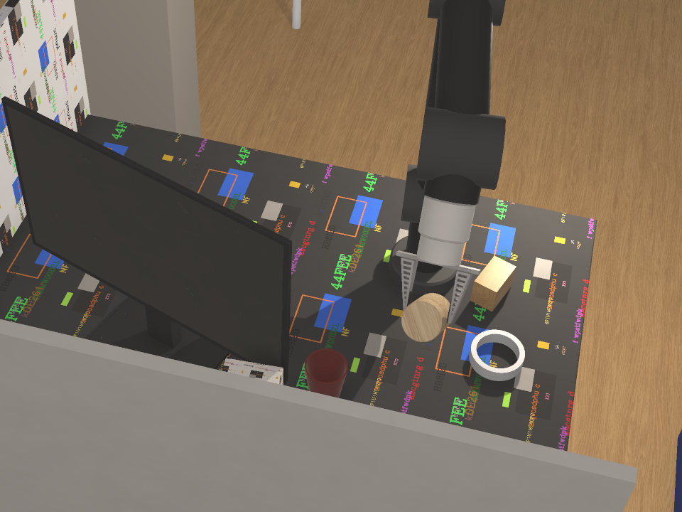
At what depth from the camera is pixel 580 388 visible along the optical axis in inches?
109.92

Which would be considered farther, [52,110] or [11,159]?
[52,110]

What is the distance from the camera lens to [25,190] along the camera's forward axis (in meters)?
1.89

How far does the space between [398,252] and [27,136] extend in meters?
0.63

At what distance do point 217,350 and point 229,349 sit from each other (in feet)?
0.44

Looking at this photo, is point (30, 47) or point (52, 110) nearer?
point (30, 47)

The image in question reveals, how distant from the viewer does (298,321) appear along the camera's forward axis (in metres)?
2.04

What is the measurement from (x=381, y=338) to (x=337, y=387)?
0.18 m

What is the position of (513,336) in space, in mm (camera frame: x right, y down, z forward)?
(307, 142, 2014)

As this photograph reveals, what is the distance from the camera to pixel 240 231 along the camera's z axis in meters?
1.62

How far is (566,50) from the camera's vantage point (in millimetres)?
3707

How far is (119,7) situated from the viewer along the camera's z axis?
9.069ft

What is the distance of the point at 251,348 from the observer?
5.923 ft

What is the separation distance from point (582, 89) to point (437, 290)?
1.70m

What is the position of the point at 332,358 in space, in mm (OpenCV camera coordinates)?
(-14, 171, 1909)

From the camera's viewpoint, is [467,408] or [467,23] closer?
[467,23]

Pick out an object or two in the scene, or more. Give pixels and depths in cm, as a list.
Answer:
- block [493, 283]: 205.5 cm
- cylinder [425, 317]: 157.0 cm

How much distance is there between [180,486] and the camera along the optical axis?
1.48 metres
